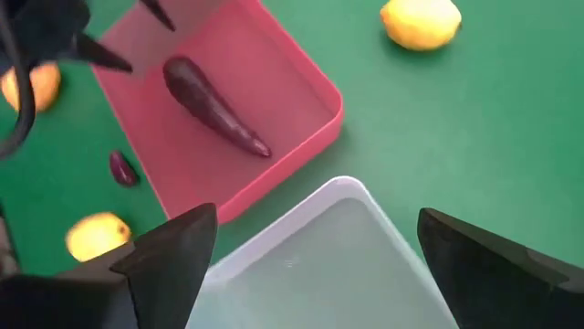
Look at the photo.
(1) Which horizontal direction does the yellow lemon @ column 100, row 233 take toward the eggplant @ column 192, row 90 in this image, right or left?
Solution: right
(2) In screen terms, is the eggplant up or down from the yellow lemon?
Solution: up
